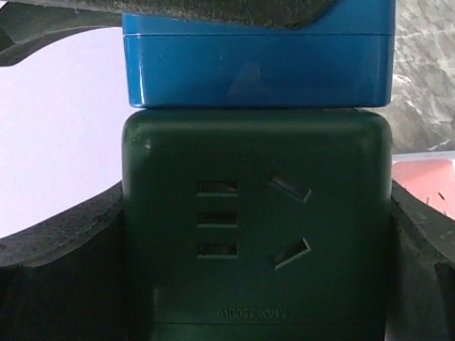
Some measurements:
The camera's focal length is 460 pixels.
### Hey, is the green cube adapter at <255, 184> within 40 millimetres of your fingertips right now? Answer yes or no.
No

